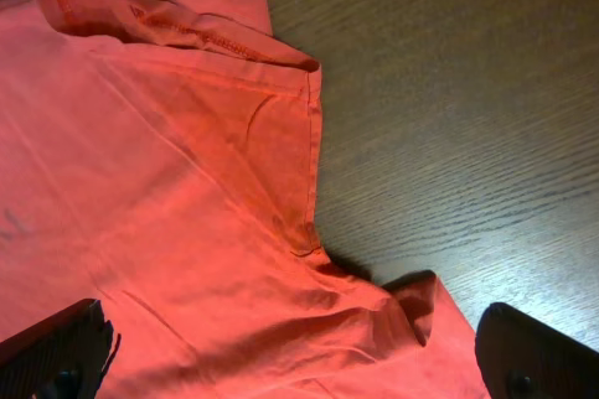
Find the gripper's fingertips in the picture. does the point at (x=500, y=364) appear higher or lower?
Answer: lower
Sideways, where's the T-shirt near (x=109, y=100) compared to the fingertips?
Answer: left by 0.125 meters
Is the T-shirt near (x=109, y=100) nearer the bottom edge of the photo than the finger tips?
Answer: no
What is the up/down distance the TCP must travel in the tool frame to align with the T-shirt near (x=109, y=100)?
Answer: up by 0.004 meters
